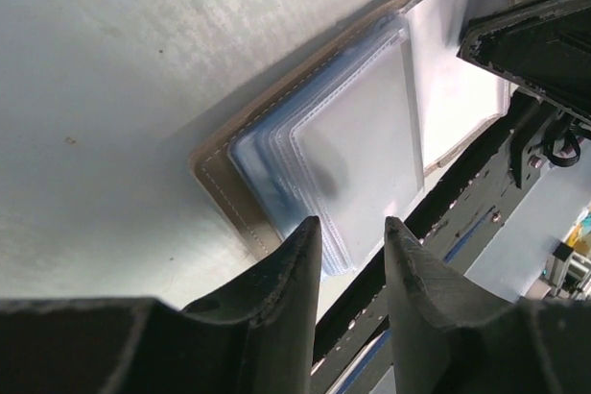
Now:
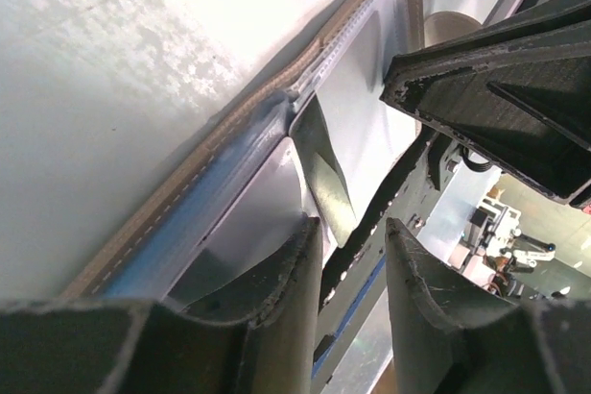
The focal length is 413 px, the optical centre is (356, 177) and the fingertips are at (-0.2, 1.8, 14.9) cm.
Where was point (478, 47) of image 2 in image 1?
[546, 0]
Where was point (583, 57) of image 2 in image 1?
out of view
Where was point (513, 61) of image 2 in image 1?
[579, 7]
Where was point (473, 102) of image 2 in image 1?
[543, 51]
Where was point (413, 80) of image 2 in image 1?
[486, 33]
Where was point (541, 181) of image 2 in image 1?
out of view
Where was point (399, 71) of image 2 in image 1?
[473, 28]
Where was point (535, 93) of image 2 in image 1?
out of view
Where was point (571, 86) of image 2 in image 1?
out of view
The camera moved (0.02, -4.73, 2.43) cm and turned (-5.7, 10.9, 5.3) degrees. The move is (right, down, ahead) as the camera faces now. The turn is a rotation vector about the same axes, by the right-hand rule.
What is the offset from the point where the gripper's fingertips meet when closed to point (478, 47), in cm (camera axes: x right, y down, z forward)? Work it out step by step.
Match in image 1: (546, 0)
Lens distortion: small
Corrected for the turn = (546, 0) rotated by (5.7, -10.9, -5.3) degrees = (446, -51)
Shift in y = -51 - 47 = -98 px
Pixels from centre = -51 - 177 = -228 px
Depth = (focal length * move down - pixels from centre * move ahead) / shift = (413 * (-4.73) - (-228) * 2.43) / (-98) = (-1953.49 - (-554.04)) / (-98) = -1399.45 / (-98) = 14.3 cm
Right of the camera = (x - centre x) * depth / focal length = (478 - 356) * 14.3 / 413 = 4.2 cm
Down from the camera = (y - centre y) * depth / focal length = (47 - 177) * 14.3 / 413 = -4.5 cm
Offset = (right, down, depth) - fingertips = (4.2, -4.5, 14.3) - (-0.2, 1.8, 14.9) = (4.4, -6.3, -0.6) cm
Would closing now pinch that exact spot? no
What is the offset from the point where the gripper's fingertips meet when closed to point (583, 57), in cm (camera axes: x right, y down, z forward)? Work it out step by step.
Match in image 1: out of view, so can't triangulate
Depth by eye ~ 13.5 cm
Right of the camera = (x - centre x) * depth / focal length = (583 - 356) * 13.5 / 413 = 7.4 cm
Down from the camera = (y - centre y) * depth / focal length = (57 - 177) * 13.5 / 413 = -3.9 cm
Offset = (right, down, depth) - fingertips = (7.4, -3.9, 13.5) - (-0.2, 1.8, 14.9) = (7.6, -5.7, -1.4) cm
Would closing now pinch that exact spot? no
